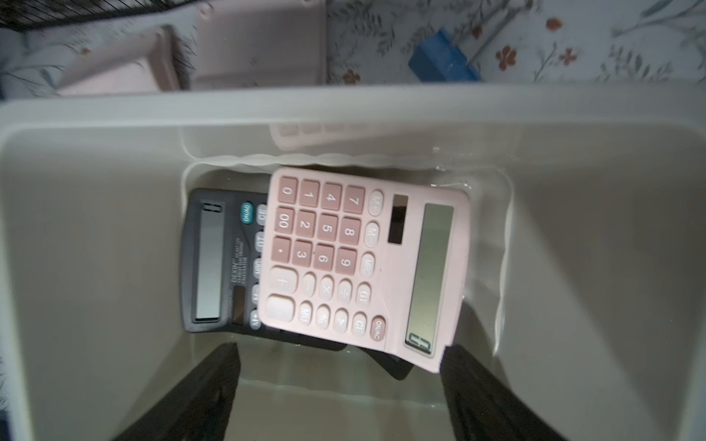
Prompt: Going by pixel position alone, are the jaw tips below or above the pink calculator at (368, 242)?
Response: below

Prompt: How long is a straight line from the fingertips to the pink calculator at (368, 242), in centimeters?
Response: 8.7cm

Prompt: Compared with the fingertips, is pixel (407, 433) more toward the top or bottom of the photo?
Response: bottom

